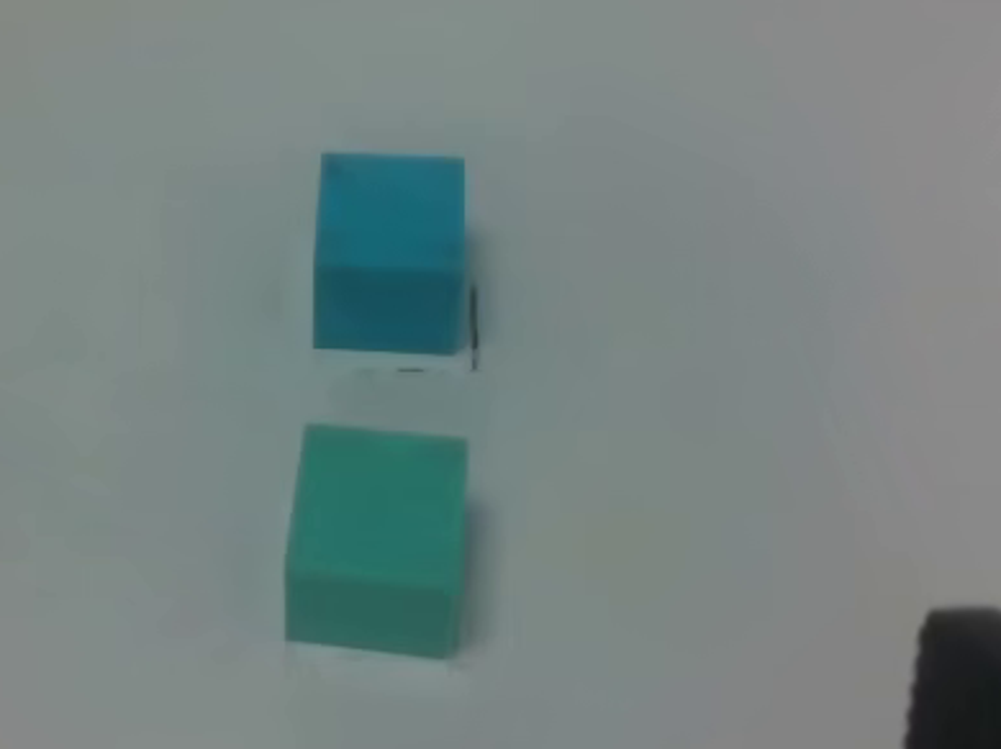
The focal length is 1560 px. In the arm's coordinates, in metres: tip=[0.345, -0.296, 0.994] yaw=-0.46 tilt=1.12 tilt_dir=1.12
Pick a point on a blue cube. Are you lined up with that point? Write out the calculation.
Blue cube: at (391, 250)
Where the gripper would land, going straight down: below the image
Error right in the image ≈ 0.032 m
Error up in the image ≈ 0.229 m
Image right, in the arm's axes = (cos(yaw), sin(yaw)) = (cos(-0.46), sin(-0.46)) = (0.896, -0.444)
Image up, in the arm's axes = (-sin(yaw), cos(yaw)) = (0.444, 0.896)
Move = error right × image right + error up × image up = 0.032 × (0.896, -0.444) + 0.229 × (0.444, 0.896) = (0.130, 0.191) m
Goal = tip + move = (0.345, -0.296) + (0.130, 0.191) = (0.475, -0.105) m
Length of the move = √(0.130² + 0.191²) = 0.231 m
Lined up (within 0.02 m)? 0.231 ≥ 0.02, so no
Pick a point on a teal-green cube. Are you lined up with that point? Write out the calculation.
Teal-green cube: at (378, 514)
Where the gripper would land, going straight down: below the image
Error right in the image ≈ 0.024 m
Error up in the image ≈ 0.150 m
Image right, in the arm's axes = (cos(yaw), sin(yaw)) = (cos(-0.46), sin(-0.46)) = (0.896, -0.444)
Image up, in the arm's axes = (-sin(yaw), cos(yaw)) = (0.444, 0.896)
Move = error right × image right + error up × image up = 0.024 × (0.896, -0.444) + 0.150 × (0.444, 0.896) = (0.088, 0.124) m
Goal = tip + move = (0.345, -0.296) + (0.088, 0.124) = (0.433, -0.172) m
Length of the move = √(0.088² + 0.124²) = 0.152 m
Lined up (within 0.02 m)? 0.152 ≥ 0.02, so no
